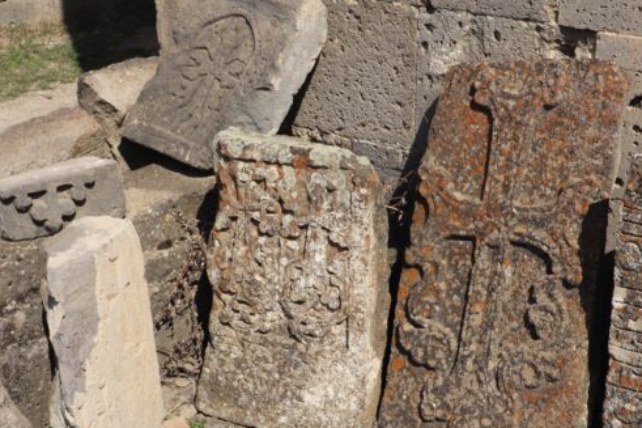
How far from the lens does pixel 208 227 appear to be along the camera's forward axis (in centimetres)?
461

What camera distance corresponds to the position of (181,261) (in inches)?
176

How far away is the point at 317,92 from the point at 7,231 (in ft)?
5.17

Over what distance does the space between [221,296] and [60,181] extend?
2.34ft

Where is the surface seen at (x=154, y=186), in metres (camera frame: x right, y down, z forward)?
(-0.67, -0.11, 4.59)

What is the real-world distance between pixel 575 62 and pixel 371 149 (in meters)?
1.29

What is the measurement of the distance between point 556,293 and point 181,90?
1938 millimetres

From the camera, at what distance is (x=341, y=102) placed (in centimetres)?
494

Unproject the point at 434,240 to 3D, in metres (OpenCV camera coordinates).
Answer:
(0.39, 0.09, 3.92)

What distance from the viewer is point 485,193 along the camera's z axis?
3803 millimetres

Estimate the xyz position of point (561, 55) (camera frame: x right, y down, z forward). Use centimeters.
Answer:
(90, -59, 426)

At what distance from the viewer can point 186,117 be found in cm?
475

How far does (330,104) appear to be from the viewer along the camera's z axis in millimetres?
4977

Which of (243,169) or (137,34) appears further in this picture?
(137,34)

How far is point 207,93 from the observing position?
4760mm

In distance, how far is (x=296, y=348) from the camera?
4080 mm

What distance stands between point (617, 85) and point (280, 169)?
3.89ft

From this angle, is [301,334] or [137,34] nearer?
[301,334]

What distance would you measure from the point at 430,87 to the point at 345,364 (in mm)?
1283

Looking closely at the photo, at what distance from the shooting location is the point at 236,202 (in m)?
4.12
